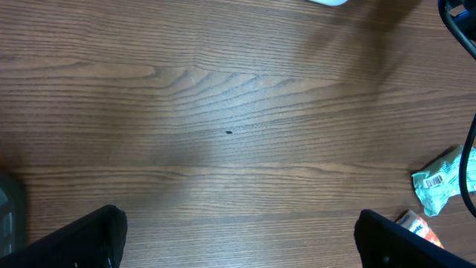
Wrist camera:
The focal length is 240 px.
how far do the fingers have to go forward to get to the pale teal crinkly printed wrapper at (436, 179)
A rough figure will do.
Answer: 237 mm.
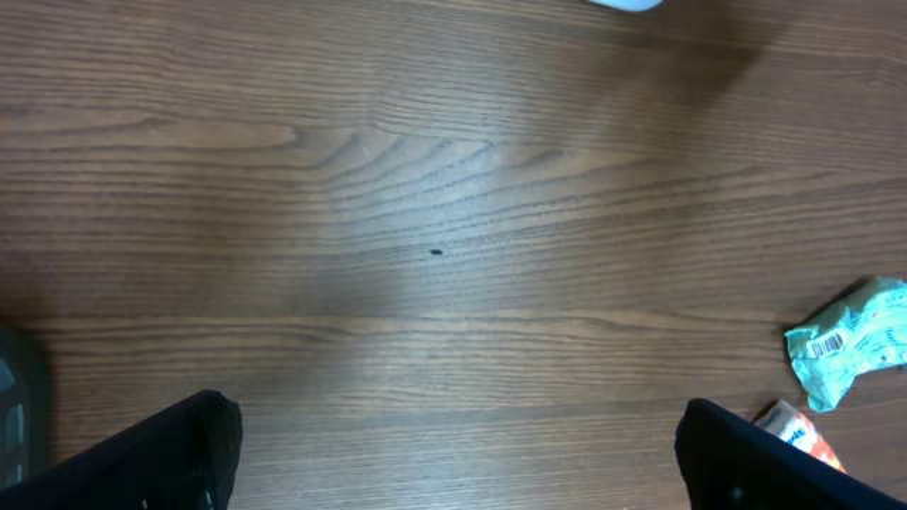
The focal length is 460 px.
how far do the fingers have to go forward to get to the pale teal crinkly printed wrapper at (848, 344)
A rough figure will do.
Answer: 235 mm.
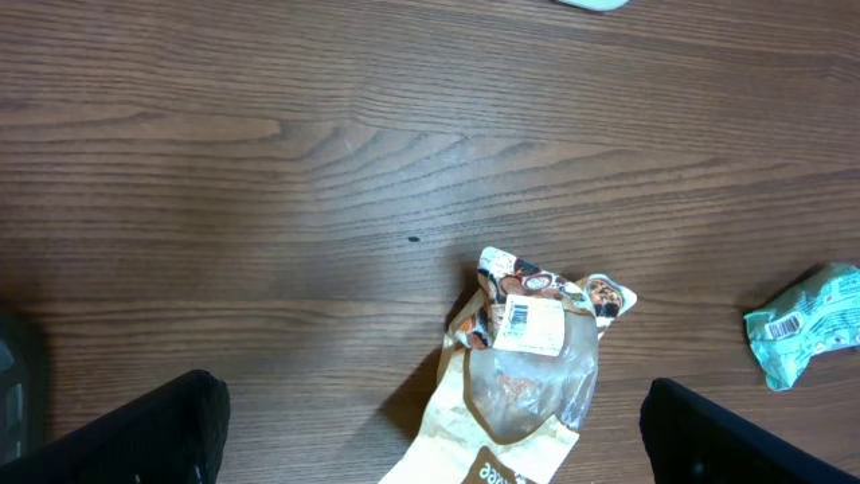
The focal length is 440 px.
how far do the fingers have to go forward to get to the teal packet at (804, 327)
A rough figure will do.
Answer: 235 mm.
